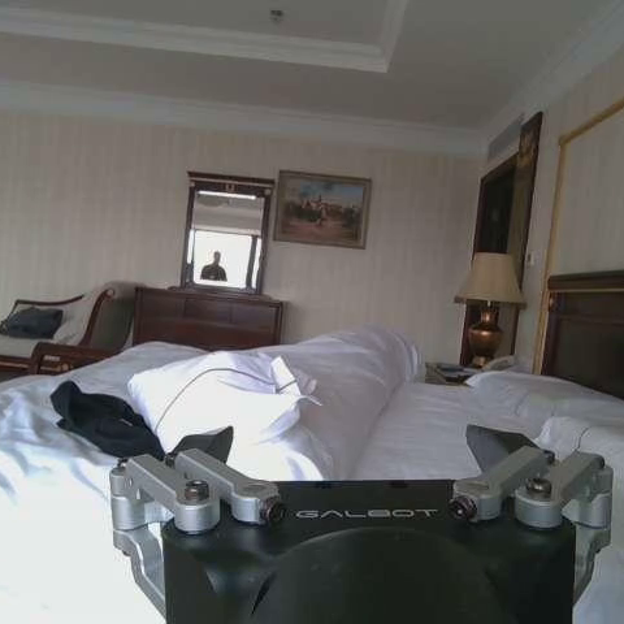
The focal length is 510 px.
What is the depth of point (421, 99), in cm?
385.0
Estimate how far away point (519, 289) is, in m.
3.126
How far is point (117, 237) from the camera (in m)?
4.439
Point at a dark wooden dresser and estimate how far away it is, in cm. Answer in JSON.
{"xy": [212, 321], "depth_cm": 399.3}
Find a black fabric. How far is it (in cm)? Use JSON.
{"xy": [30, 321], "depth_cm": 389.3}
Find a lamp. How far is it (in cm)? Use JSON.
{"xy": [493, 280], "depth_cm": 307.3}
